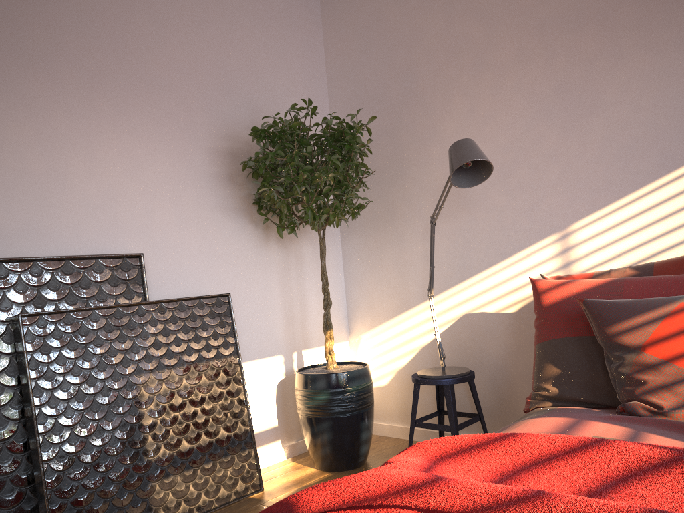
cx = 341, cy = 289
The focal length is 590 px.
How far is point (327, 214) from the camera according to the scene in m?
3.28

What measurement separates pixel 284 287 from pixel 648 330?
2.11m

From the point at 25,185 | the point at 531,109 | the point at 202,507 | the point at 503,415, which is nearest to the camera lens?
the point at 25,185

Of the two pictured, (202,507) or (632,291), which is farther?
(202,507)

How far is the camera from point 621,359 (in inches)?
78.2

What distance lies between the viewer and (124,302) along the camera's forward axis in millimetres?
2725

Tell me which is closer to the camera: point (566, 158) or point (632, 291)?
point (632, 291)

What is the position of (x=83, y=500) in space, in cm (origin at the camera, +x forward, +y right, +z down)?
(238, -104, 85)

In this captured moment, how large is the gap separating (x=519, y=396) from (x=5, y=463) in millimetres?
2426

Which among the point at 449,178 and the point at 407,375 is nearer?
the point at 449,178

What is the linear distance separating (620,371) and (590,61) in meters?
1.60

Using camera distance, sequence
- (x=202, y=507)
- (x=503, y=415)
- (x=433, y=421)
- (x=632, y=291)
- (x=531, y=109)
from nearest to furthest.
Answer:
(x=632, y=291), (x=202, y=507), (x=531, y=109), (x=503, y=415), (x=433, y=421)

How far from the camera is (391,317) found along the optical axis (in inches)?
147

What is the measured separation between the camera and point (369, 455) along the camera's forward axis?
3429mm

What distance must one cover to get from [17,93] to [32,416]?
1.36m

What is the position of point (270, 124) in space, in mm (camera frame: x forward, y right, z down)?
(3011, -362, -837)

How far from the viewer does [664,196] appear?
263 centimetres

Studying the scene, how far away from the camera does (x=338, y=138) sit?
344 centimetres

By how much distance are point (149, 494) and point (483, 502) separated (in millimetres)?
1944

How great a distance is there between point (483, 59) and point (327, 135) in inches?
36.5

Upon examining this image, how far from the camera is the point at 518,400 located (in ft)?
10.4

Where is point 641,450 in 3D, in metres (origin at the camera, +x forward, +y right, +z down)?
(1.23, 0.62, 0.34)

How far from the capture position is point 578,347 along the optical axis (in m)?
2.21
